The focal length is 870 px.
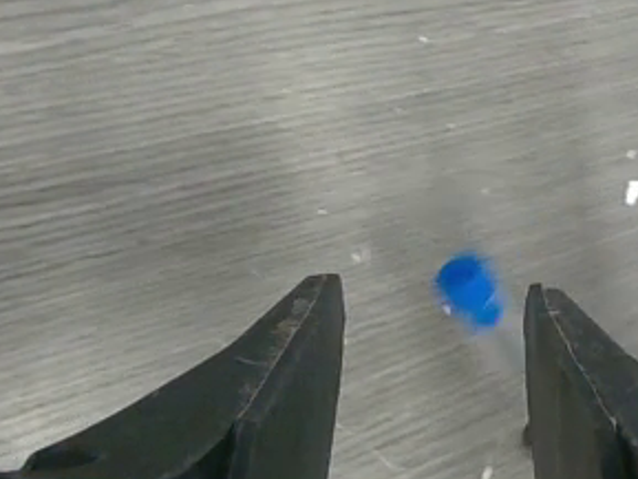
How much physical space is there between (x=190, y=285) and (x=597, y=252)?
13.5cm

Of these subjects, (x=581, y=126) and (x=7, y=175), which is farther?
(x=581, y=126)

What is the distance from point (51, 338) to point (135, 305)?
2.0 cm

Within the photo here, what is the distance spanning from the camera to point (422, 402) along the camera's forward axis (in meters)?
0.255

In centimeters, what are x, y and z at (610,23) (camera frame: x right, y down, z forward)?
(9.4, -7.0, 26.7)

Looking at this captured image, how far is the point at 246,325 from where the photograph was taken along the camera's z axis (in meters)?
0.228

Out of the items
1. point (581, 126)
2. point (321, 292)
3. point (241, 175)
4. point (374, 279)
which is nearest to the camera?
point (321, 292)

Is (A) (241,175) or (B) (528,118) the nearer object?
(A) (241,175)

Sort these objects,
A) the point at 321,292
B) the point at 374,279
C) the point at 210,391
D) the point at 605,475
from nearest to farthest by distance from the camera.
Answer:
the point at 605,475 → the point at 210,391 → the point at 321,292 → the point at 374,279

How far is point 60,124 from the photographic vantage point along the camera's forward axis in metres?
0.202

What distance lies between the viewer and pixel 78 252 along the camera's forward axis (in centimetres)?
20.8

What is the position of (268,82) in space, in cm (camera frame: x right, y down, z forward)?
(-1.2, -4.0, 22.1)

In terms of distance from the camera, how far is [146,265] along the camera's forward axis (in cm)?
21.5

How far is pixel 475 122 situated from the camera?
9.82 inches

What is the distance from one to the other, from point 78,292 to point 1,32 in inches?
2.36

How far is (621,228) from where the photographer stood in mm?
281

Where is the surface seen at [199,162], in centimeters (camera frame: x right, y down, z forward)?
(-2.9, -1.9, 21.7)

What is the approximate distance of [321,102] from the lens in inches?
8.97

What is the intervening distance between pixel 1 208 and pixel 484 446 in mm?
155

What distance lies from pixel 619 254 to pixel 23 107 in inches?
7.42

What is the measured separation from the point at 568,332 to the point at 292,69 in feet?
0.431

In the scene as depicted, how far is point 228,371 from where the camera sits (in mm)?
102
